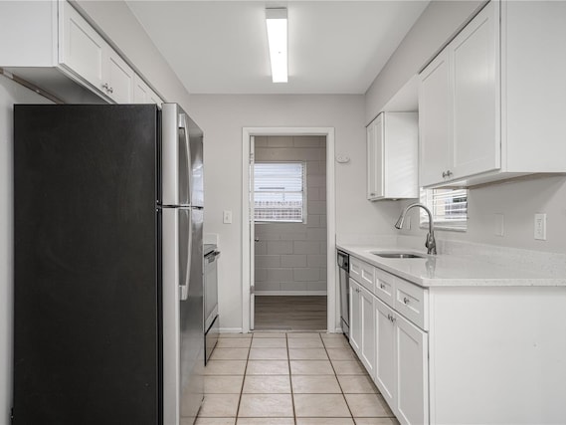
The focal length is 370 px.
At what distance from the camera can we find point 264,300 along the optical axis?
5271mm

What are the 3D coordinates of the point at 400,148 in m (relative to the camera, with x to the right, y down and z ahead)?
(1.04, -0.56, 3.31)

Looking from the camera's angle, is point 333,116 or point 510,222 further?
point 333,116

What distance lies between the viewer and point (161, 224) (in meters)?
1.69

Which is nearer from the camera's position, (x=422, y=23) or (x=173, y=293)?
(x=173, y=293)

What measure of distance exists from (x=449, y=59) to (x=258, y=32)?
130cm

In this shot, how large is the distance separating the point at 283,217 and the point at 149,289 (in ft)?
13.2

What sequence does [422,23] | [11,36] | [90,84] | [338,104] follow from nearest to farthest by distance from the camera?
[11,36] < [90,84] < [422,23] < [338,104]

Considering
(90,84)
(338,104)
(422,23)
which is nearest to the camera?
(90,84)

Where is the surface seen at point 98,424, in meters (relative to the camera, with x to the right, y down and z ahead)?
(-0.82, 0.94, 1.64)

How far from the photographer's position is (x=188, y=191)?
193 centimetres

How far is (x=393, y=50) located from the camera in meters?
2.88

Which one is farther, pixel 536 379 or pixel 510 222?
pixel 510 222

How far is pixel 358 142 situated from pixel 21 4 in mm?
3010

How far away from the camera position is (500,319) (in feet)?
5.19

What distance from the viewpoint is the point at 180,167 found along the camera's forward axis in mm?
1766

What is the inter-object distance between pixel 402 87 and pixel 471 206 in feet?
3.29

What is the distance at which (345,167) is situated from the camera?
3870mm

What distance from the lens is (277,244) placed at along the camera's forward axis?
560cm

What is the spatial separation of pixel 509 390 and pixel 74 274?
1926mm

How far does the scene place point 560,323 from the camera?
5.12ft

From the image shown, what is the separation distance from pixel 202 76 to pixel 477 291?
2867mm

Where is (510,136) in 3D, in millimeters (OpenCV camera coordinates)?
(958, -318, 1578)
